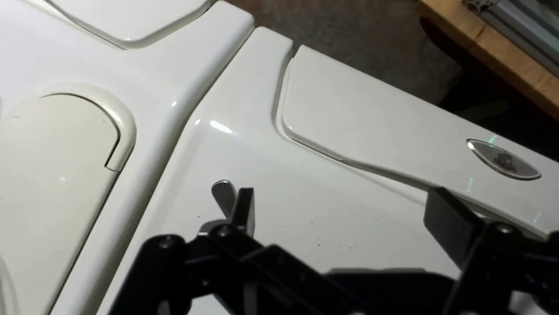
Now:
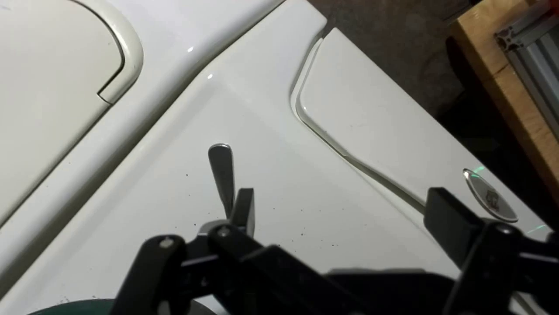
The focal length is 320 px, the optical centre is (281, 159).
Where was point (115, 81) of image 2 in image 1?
[116, 151]
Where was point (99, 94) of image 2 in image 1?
[106, 166]
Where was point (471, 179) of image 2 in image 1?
[476, 147]
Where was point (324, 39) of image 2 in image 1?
[294, 58]
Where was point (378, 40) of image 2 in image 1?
[367, 37]
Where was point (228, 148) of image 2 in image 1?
[228, 183]
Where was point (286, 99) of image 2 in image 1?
[270, 124]
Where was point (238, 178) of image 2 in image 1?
hidden
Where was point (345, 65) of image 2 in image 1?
[320, 76]
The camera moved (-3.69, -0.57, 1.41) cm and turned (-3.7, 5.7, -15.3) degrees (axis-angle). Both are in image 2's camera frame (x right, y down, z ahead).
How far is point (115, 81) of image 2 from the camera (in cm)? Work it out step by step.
Match in image 1: (116, 151)
Lens distortion: small
Without the rotation = (116, 151) rotated by (3.7, -5.7, 15.3) degrees = (84, 79)
Shift in x = 84 - 115 = -31 px
Pixels from centre = 84 - 281 = -197 px
Depth = (focal length * move right - pixels from centre * move ahead) / shift = (320 * (-3.69) - (-197) * 1.41) / (-31) = (-1180.8 - (-277.77)) / (-31) = -903.03 / (-31) = 29.1 cm
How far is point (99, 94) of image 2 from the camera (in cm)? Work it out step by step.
Match in image 1: (106, 166)
Lens distortion: small
Without the rotation = (106, 166) rotated by (3.7, -5.7, 15.3) degrees = (69, 91)
Shift in x = 69 - 99 = -30 px
Pixels from centre = 69 - 281 = -212 px
Depth = (focal length * move right - pixels from centre * move ahead) / shift = (320 * (-3.69) - (-212) * 1.41) / (-30) = (-1180.8 - (-298.92)) / (-30) = -881.88 / (-30) = 29.4 cm
